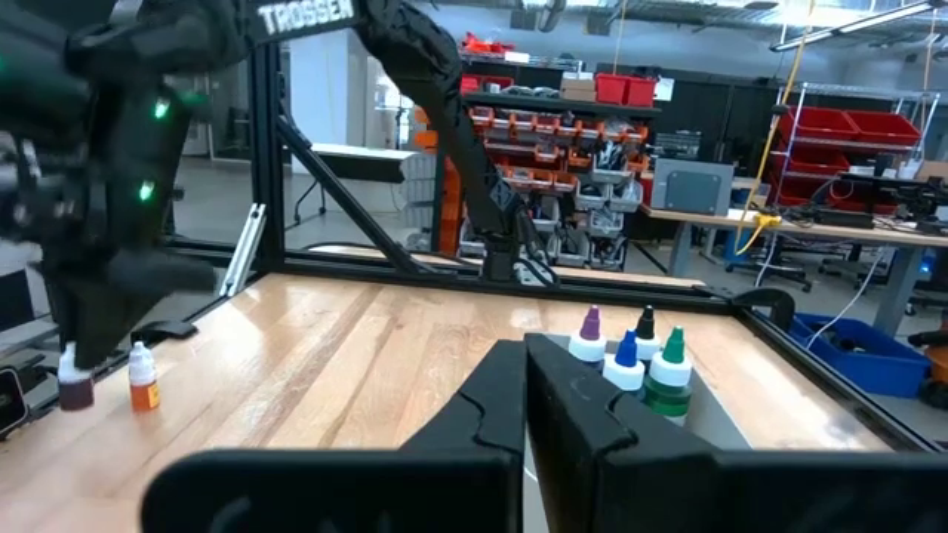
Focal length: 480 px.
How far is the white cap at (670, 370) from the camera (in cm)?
33.2
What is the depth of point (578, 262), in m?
2.286
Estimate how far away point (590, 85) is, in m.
2.159
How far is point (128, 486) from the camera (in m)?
0.315
